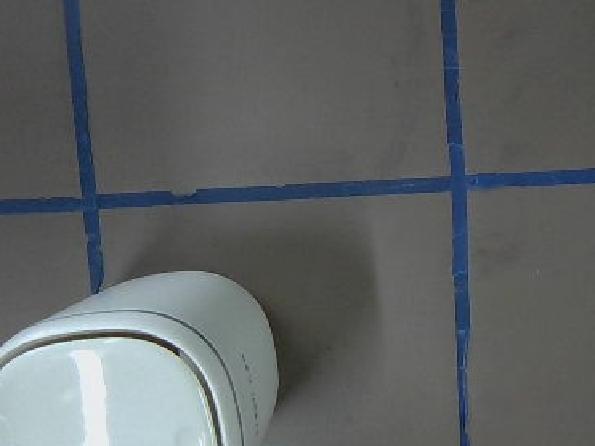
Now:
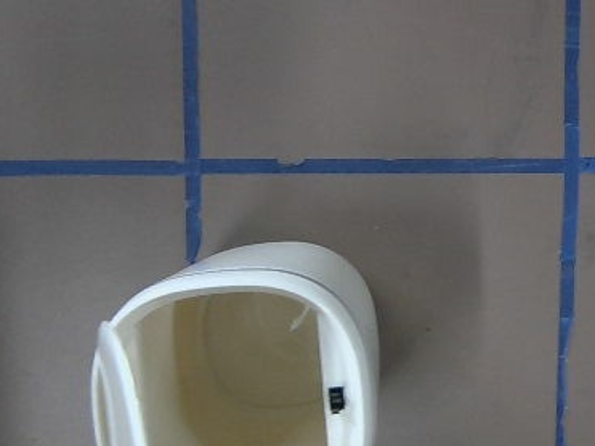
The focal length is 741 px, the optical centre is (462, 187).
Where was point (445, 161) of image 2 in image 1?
[334, 185]
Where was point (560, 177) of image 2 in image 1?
[448, 195]
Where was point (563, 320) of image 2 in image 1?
[460, 332]
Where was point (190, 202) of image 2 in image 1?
[90, 237]
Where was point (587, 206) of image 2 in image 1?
[477, 222]
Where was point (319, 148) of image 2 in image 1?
[211, 179]
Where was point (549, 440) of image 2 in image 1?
out of view
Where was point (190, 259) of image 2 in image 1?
[93, 291]
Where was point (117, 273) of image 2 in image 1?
[26, 308]
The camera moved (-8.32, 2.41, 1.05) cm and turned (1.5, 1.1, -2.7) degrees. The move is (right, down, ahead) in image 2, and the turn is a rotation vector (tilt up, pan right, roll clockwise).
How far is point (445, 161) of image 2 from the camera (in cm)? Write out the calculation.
In image 1: (334, 185)
Lens distortion: small
Without the rotation = (334, 185) rotated by (-1.5, -1.1, 2.7) degrees = (319, 198)
Disparity in x = 319 - 445 = -126 px
Pixels from centre = 319 - 462 = -143 px
Depth = (focal length * move right - pixels from centre * move ahead) / disparity = (741 * (-8.32) - (-143) * 1.05) / (-126) = (-6165.12 - (-150.15)) / (-126) = -6014.97 / (-126) = 47.7 cm
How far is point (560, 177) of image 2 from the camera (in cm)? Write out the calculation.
In image 1: (448, 195)
Lens distortion: small
Without the rotation = (448, 195) rotated by (-1.5, -1.1, 2.7) degrees = (433, 213)
Disparity in x = 433 - 560 = -127 px
Pixels from centre = 433 - 462 = -29 px
Depth = (focal length * move right - pixels from centre * move ahead) / disparity = (741 * (-8.32) - (-29) * 1.05) / (-127) = (-6165.12 - (-30.45)) / (-127) = -6134.67 / (-127) = 48.3 cm
